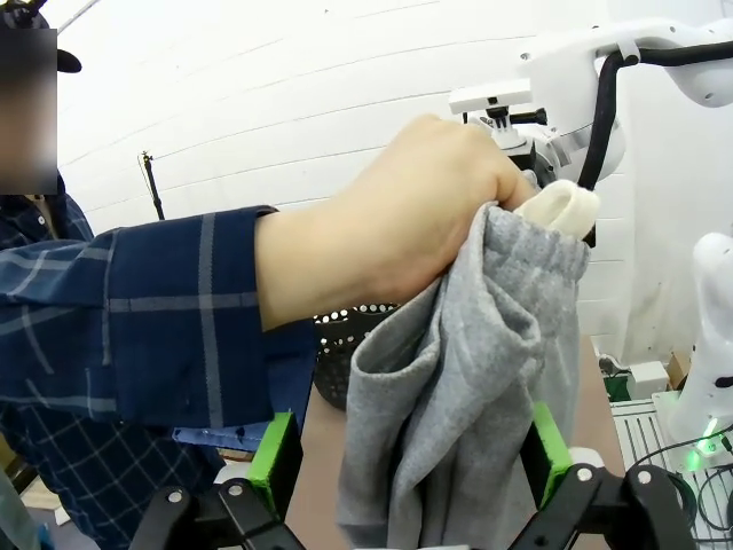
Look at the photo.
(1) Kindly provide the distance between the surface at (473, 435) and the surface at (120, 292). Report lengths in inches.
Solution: 6.3 in.
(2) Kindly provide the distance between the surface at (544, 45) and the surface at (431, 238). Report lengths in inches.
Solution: 14.5 in.
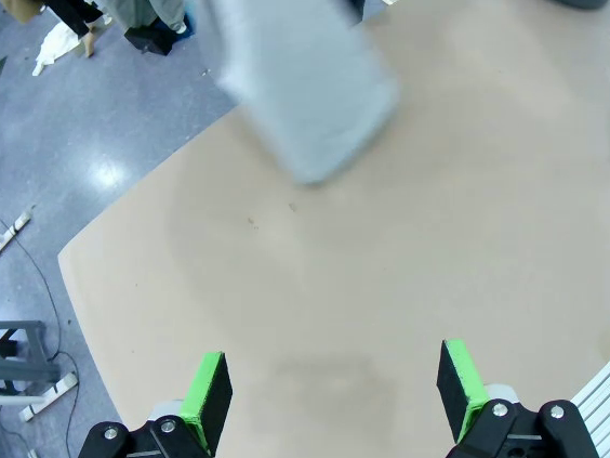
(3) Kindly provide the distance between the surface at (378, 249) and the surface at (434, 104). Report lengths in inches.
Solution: 8.2 in.
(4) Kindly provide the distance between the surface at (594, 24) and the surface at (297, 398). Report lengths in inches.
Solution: 28.7 in.
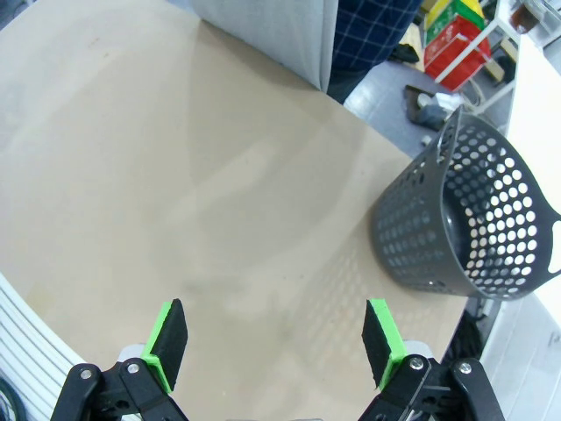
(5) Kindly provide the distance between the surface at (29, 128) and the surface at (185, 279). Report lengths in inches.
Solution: 15.3 in.
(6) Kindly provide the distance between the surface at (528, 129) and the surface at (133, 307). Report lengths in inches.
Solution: 42.4 in.
